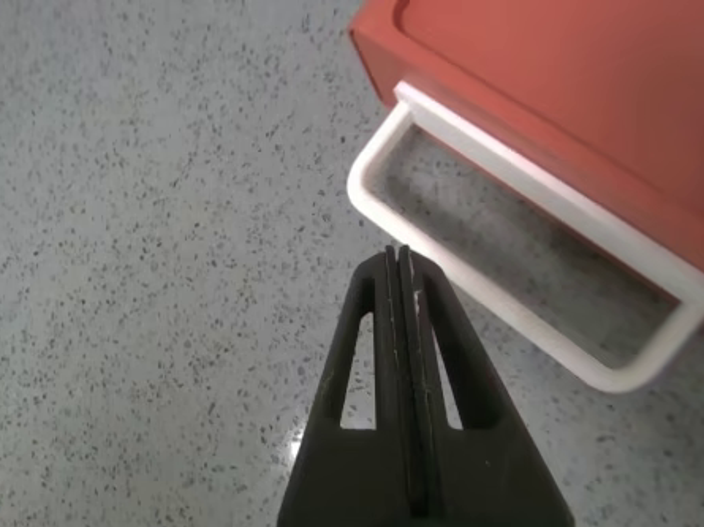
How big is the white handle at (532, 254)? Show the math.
True size: about 14.8 cm
Edge pixels: (366, 147), (678, 349)
Size in pixels = sqrt((678 - 366)^2 + (349 - 147)^2) = 372 px
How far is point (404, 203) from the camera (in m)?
0.27
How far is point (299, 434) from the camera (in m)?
0.27
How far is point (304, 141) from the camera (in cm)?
28.5
